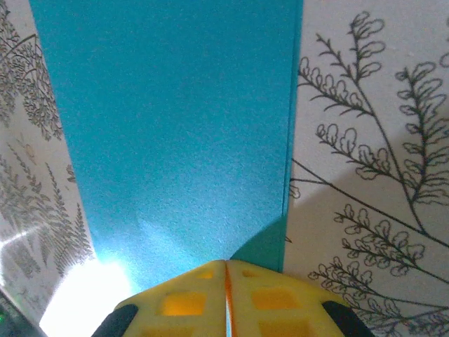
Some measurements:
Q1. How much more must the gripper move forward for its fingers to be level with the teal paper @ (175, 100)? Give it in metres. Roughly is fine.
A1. 0.01 m.

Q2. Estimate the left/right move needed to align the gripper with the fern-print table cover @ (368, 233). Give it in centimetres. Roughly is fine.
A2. Right by 3 cm.

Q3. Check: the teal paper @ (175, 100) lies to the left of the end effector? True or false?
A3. True.

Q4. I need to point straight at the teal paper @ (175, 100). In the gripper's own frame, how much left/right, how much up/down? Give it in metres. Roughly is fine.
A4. Left by 0.02 m and up by 0.06 m.

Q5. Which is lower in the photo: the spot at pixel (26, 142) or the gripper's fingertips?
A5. The gripper's fingertips.

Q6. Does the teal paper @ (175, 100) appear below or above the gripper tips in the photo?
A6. Above.

